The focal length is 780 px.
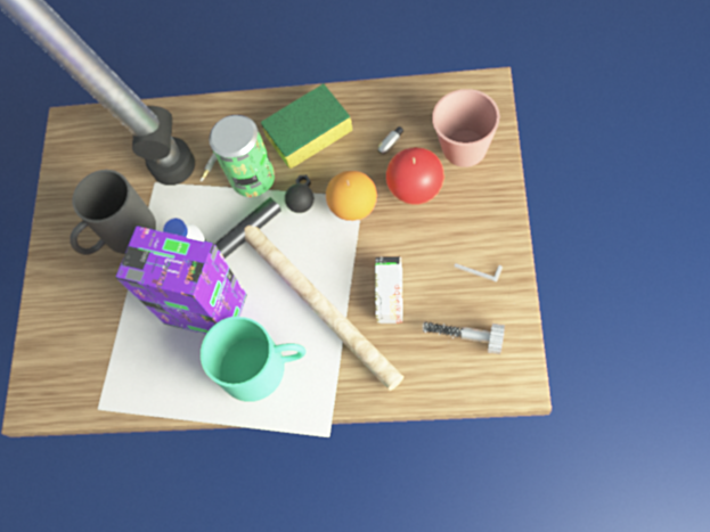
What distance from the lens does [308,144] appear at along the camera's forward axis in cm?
113.0

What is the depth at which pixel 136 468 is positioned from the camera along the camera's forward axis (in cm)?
170.5

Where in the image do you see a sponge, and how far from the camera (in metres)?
(307, 125), 1.137 metres

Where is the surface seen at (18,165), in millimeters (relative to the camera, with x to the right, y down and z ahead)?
(-884, -264, 2048)

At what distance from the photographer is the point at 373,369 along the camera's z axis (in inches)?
39.55

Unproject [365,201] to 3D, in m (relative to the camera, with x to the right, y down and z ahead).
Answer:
(0.014, -0.088, 1.064)

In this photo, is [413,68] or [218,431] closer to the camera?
[218,431]

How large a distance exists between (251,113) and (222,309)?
353 millimetres

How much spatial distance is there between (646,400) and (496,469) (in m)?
0.348

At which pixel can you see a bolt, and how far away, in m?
(471, 334), 1.004 m

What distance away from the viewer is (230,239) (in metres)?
1.092

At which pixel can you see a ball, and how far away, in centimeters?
[299, 198], 109.0 centimeters

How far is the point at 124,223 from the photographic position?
3.478 feet

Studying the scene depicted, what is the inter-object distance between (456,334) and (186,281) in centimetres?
34.9

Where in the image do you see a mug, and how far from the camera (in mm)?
[103, 204], 1125 mm

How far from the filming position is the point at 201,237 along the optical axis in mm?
1032

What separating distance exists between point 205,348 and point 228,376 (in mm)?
77

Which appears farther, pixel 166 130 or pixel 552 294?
pixel 552 294

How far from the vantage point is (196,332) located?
1069 millimetres

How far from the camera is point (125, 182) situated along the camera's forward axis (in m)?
1.076
